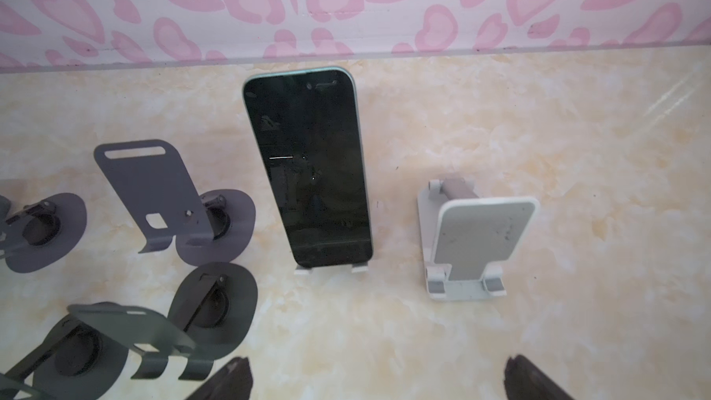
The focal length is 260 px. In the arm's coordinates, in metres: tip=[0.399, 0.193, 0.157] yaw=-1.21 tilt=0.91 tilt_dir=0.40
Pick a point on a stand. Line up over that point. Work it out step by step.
Stand: pixel (303, 270)
Going straight down, the gripper lands at: (385, 364)
Error right in the image ~ -0.072 m
Error up in the image ~ 0.070 m
Image right, in the arm's axes = (cos(yaw), sin(yaw)) = (cos(-1.21), sin(-1.21)) = (0.353, -0.936)
Image up, in the arm's axes = (-sin(yaw), cos(yaw)) = (0.936, 0.353)
Move = error right * image right + error up * image up = -0.072 * (0.353, -0.936) + 0.070 * (0.936, 0.353) = (0.040, 0.092) m
Goal = tip + move = (0.399, 0.193) + (0.040, 0.092) = (0.439, 0.285) m
Length of the move = sqrt(0.040**2 + 0.092**2) = 0.100 m
Lined up before moving (within 0.02 m)? 0.100 >= 0.02, so no
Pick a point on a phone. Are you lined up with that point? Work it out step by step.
Phone: pixel (308, 168)
Going straight down, the gripper lands at: (385, 364)
Error right in the image ~ -0.052 m
Error up in the image ~ 0.118 m
Image right, in the arm's axes = (cos(yaw), sin(yaw)) = (cos(-1.21), sin(-1.21)) = (0.353, -0.936)
Image up, in the arm's axes = (-sin(yaw), cos(yaw)) = (0.936, 0.353)
Move = error right * image right + error up * image up = -0.052 * (0.353, -0.936) + 0.118 * (0.936, 0.353) = (0.092, 0.090) m
Goal = tip + move = (0.399, 0.193) + (0.092, 0.090) = (0.491, 0.283) m
Length of the move = sqrt(0.092**2 + 0.090**2) = 0.129 m
Lined up (within 0.02 m)? 0.129 >= 0.02, so no
